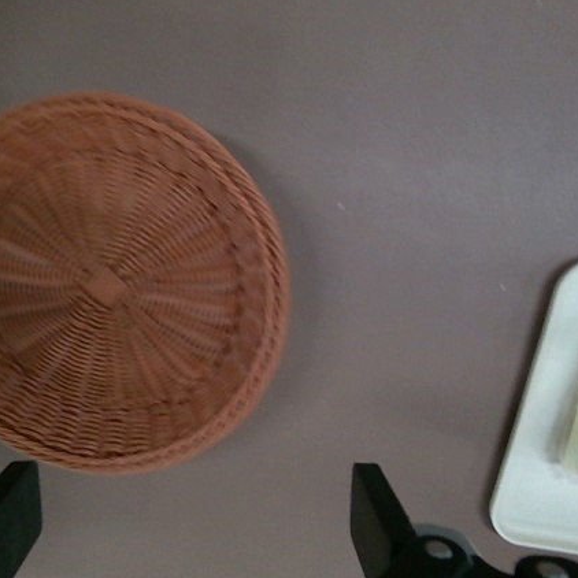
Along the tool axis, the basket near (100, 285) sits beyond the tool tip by 28.5 cm.
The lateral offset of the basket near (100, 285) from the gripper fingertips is 10.1 cm left.
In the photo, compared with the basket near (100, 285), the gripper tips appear lower.
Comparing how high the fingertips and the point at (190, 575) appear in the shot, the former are higher.
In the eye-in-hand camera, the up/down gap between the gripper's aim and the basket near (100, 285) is 1.8 cm up.
